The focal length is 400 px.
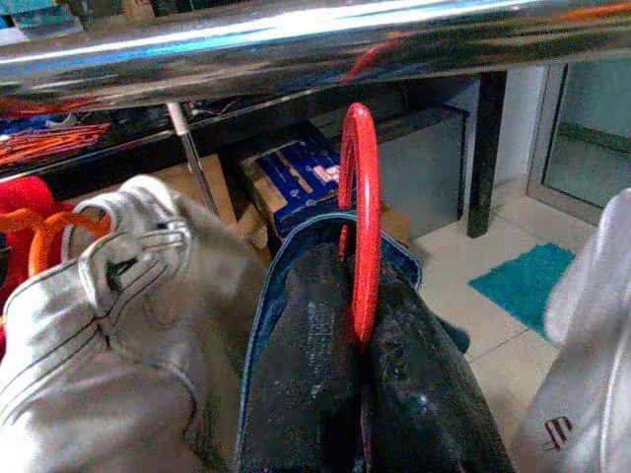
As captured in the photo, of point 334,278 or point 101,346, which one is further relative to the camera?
point 101,346

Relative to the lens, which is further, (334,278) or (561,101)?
(561,101)

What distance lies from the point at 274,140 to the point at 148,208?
2.755 ft

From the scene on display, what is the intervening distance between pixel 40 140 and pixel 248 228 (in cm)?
44.1

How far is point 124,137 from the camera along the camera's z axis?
0.806 m

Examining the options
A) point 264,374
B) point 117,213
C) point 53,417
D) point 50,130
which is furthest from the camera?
point 50,130

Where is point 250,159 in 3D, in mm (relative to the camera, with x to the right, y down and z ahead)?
(-161, -180, 1004)

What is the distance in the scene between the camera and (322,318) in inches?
2.52

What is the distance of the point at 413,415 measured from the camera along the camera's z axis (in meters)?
0.056

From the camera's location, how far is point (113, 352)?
179 millimetres

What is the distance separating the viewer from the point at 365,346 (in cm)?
6.6

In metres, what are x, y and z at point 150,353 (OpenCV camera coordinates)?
(-0.079, 0.059, 0.192)

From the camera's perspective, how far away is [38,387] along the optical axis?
5.90 inches

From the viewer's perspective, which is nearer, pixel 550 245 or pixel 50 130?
pixel 50 130

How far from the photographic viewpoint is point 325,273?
75 millimetres

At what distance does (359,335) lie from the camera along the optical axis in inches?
2.59

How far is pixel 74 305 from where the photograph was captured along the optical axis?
168mm

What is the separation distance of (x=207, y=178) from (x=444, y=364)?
87.3 centimetres

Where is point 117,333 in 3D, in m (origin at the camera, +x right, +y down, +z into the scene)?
(-0.091, 0.047, 0.184)

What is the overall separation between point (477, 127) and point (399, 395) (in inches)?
46.87

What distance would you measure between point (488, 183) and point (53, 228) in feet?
3.845

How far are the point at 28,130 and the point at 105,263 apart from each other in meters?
0.800

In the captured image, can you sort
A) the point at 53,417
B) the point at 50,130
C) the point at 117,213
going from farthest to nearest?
the point at 50,130 > the point at 117,213 > the point at 53,417
